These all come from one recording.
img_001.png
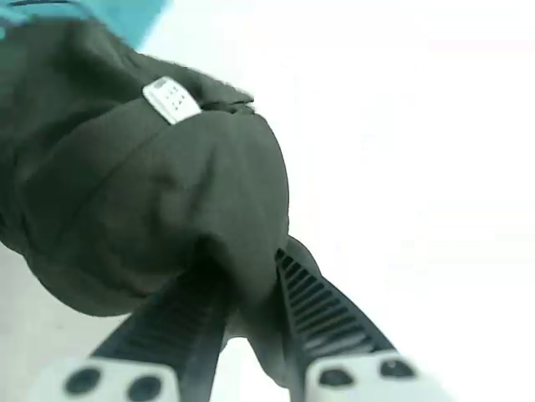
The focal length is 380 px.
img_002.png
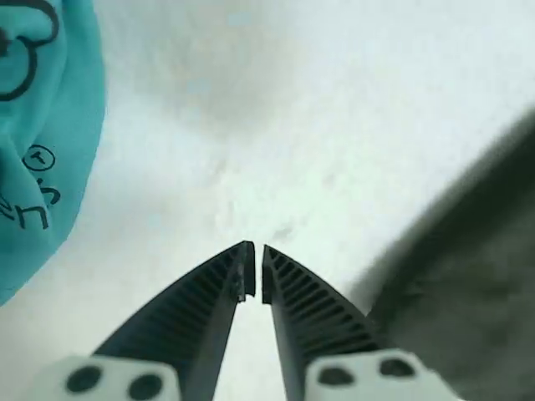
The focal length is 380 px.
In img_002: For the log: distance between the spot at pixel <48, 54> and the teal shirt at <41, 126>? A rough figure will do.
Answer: 1 inch
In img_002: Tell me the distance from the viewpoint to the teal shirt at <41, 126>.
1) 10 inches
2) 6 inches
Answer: 2)
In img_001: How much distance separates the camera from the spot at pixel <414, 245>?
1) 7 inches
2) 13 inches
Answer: 2)
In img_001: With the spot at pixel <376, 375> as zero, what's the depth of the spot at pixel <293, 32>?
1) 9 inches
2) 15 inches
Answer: 1)
